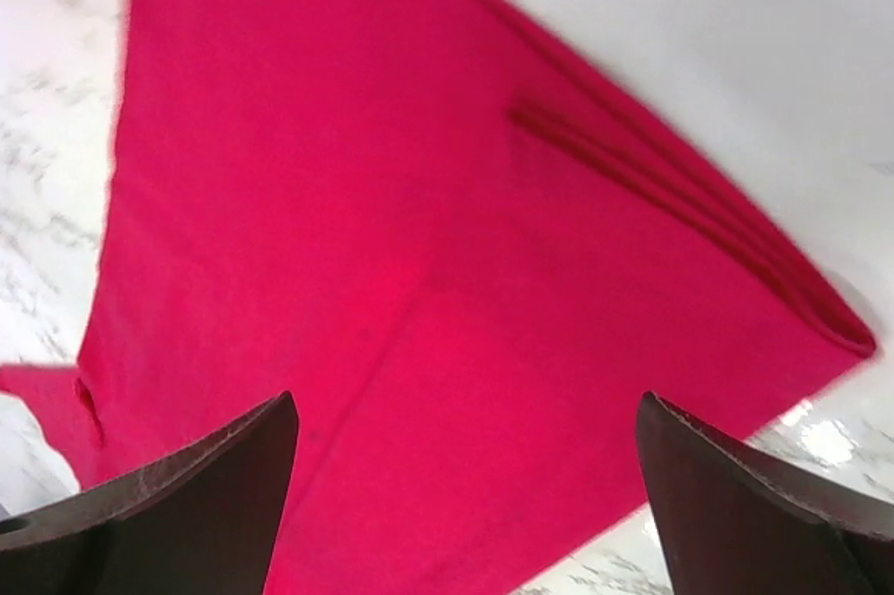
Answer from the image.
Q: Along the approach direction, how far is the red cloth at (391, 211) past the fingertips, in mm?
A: The red cloth at (391, 211): 122 mm.
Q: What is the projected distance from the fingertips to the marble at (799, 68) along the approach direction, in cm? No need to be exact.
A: 8 cm from the fingertips.
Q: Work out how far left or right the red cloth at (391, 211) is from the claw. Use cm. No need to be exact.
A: Just about 3 cm left.
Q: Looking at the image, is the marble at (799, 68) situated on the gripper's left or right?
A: I'd say right.
